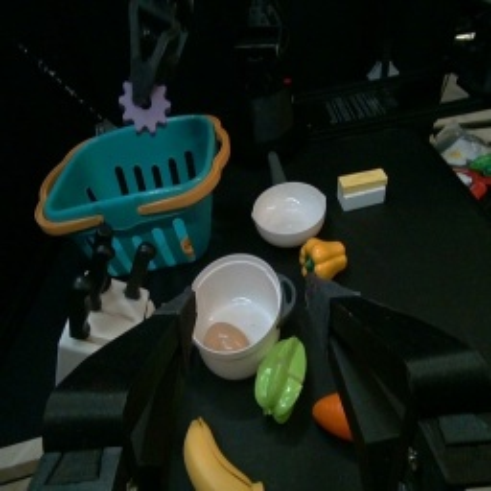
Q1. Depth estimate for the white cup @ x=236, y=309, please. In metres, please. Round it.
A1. approximately 0.41 metres

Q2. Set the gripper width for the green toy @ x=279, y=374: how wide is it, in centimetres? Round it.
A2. approximately 5 centimetres

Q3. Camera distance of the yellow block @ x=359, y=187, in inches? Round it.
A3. approximately 20 inches

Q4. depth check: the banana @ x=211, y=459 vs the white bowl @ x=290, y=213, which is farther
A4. the white bowl

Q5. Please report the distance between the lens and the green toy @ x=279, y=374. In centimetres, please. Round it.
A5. approximately 31 centimetres

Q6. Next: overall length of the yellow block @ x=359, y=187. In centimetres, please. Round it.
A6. approximately 8 centimetres

